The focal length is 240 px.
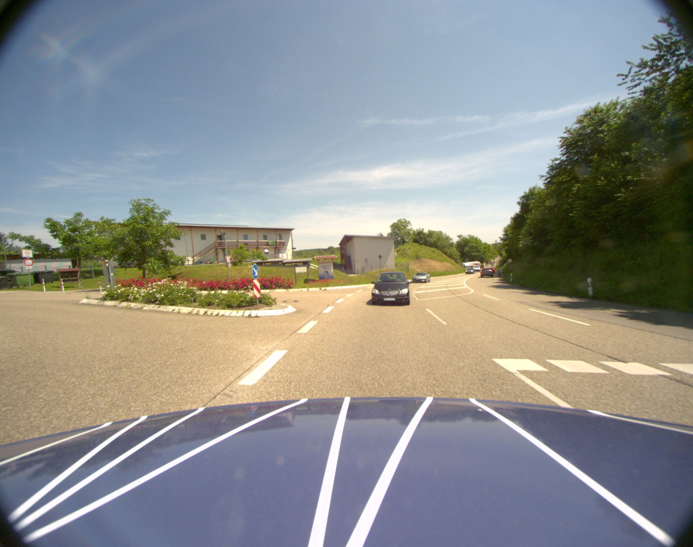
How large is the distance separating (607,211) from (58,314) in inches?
1080

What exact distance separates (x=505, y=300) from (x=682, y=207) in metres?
8.33

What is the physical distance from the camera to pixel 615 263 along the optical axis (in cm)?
1341

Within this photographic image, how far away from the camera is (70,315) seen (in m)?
9.66

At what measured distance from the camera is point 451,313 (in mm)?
8404

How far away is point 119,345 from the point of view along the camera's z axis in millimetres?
5756

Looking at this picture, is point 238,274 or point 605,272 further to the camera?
point 238,274

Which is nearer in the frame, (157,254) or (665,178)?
(665,178)

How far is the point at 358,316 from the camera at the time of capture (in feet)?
30.6

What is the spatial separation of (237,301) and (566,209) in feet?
76.5

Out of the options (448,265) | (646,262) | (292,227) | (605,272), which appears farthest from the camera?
(448,265)

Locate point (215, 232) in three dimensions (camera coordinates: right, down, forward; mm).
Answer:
(-23592, -7756, 43467)

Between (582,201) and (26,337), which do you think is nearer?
(26,337)

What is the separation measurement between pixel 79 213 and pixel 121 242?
13440 mm

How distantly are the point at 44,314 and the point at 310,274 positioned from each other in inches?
663

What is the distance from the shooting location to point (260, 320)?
8440mm

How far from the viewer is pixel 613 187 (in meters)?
13.9

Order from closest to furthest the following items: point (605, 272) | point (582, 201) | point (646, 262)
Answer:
1. point (646, 262)
2. point (605, 272)
3. point (582, 201)

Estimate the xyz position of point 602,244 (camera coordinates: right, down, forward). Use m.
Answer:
(16.24, -2.04, 15.55)

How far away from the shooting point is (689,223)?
1099 cm

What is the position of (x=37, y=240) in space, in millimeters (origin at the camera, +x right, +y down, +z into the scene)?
(-31441, -3613, 24680)

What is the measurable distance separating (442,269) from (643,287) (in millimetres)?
41267

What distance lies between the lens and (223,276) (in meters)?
22.0
